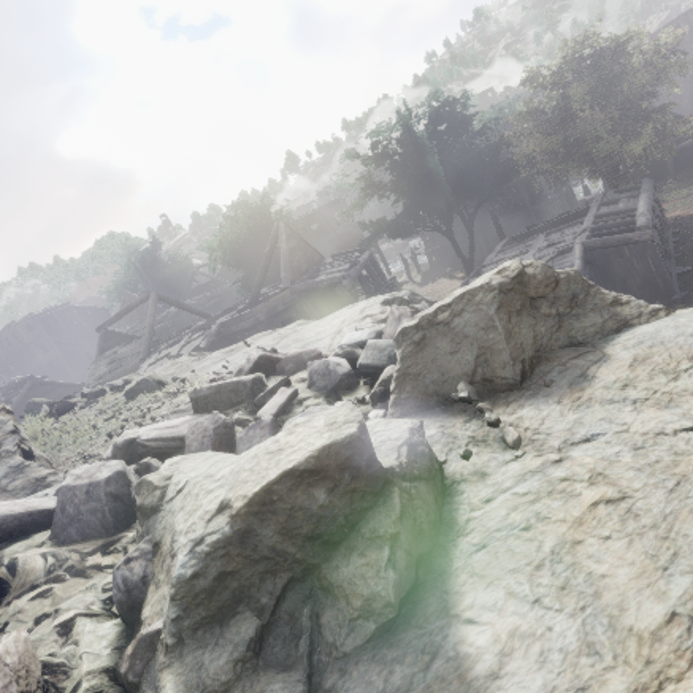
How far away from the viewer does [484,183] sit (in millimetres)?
34933

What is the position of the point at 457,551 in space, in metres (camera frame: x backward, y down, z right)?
(-2.02, 0.83, 0.45)

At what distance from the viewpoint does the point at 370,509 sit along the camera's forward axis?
2026mm

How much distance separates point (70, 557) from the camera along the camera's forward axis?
10.0ft

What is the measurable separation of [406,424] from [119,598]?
165cm

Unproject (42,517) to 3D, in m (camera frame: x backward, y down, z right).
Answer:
(-3.60, 1.22, -2.15)

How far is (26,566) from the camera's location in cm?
308

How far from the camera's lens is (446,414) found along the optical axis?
316cm

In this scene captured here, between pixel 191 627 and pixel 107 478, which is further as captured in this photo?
pixel 107 478

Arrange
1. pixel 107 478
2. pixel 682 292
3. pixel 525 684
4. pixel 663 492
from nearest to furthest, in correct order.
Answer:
pixel 525 684
pixel 663 492
pixel 107 478
pixel 682 292

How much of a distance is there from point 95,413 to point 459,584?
1165cm

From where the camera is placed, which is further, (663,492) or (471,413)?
(471,413)

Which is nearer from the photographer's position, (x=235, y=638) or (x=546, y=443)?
(x=235, y=638)

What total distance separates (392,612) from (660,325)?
7.43ft

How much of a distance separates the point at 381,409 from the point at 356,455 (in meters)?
1.51

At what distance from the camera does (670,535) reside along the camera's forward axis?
5.30 ft

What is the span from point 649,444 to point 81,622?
2.79 m

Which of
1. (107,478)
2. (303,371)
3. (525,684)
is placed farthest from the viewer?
(303,371)

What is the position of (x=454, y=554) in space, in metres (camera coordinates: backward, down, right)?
(-2.01, 0.84, 0.44)

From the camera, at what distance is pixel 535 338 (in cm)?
315

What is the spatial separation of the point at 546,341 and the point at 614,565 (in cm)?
176

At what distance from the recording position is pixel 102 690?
7.16 feet

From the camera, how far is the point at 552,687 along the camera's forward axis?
1.34 m
